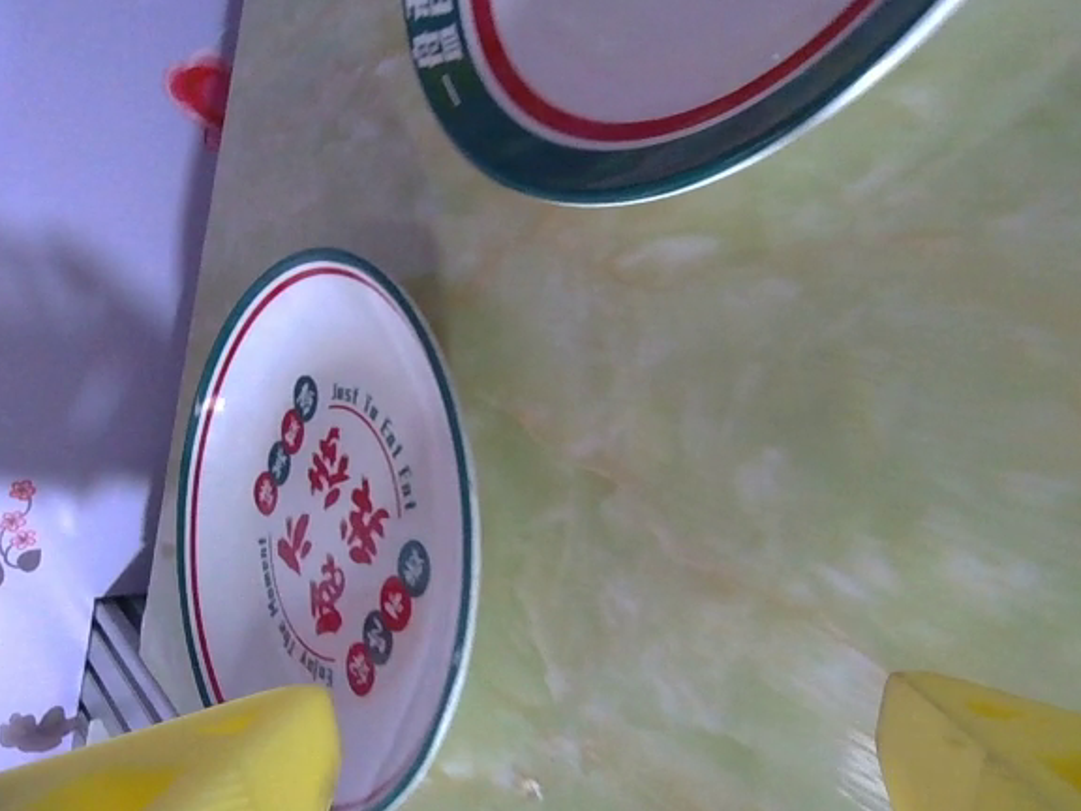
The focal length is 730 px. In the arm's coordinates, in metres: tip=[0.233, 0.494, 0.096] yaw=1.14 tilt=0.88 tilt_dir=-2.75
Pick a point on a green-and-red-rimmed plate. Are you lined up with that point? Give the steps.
Green-and-red-rimmed plate: at (684, 72)
Going straight down, the gripper lands at: (856, 635)
Offset right in the image ≈ -0.028 m
Offset up in the image ≈ 0.130 m
Image right, in the arm's axes = (cos(yaw), sin(yaw)) = (cos(1.14), sin(1.14)) = (0.418, 0.909)
Image up, in the arm's axes = (-sin(yaw), cos(yaw)) = (-0.909, 0.418)
Move = offset right × image right + offset up × image up = -0.028 × (0.418, 0.909) + 0.130 × (-0.909, 0.418) = (-0.130, 0.029) m
New position = tip + move = (0.233, 0.494) + (-0.130, 0.029) = (0.103, 0.523) m
Length of the move = √((-0.130)² + 0.029²) = 0.133 m
Lined up (within 0.02 m)? 0.133 ≥ 0.02, so no
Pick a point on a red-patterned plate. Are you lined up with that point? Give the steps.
Red-patterned plate: at (327, 541)
Going straight down, the gripper lands at: (856, 635)
Offset right in the image ≈ -0.199 m
Offset up in the image ≈ 0.019 m
Image right, in the arm's axes = (cos(yaw), sin(yaw)) = (cos(1.14), sin(1.14)) = (0.418, 0.909)
Image up, in the arm's axes = (-sin(yaw), cos(yaw)) = (-0.909, 0.418)
Move = offset right × image right + offset up × image up = -0.199 × (0.418, 0.909) + 0.019 × (-0.909, 0.418) = (-0.100, -0.173) m
New position = tip + move = (0.233, 0.494) + (-0.100, -0.173) = (0.133, 0.321) m
Length of the move = √((-0.100)² + (-0.173)²) = 0.200 m
Lined up (within 0.02 m)? 0.200 ≥ 0.02, so no
